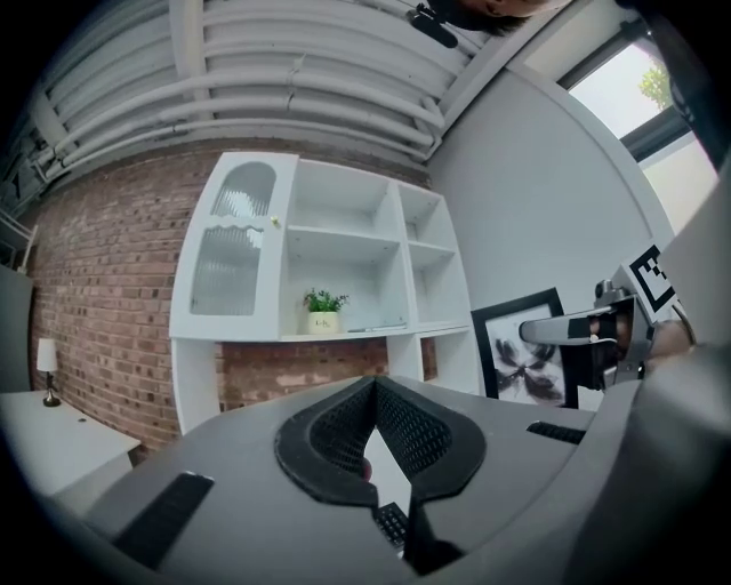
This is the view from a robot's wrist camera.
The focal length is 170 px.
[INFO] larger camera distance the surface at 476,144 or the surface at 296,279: the surface at 476,144
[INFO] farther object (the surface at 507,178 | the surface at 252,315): the surface at 507,178
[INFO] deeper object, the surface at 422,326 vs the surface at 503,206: the surface at 503,206
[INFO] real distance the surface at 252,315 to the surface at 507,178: 1315 mm
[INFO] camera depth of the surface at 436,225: 818 mm
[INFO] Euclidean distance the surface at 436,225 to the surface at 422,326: 552 mm
